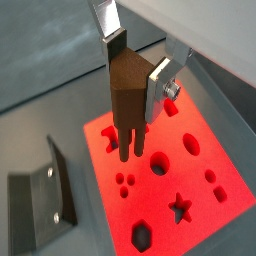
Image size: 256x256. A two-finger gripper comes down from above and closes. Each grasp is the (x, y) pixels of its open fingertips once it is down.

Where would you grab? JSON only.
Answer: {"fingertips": [[55, 182], [72, 182]]}

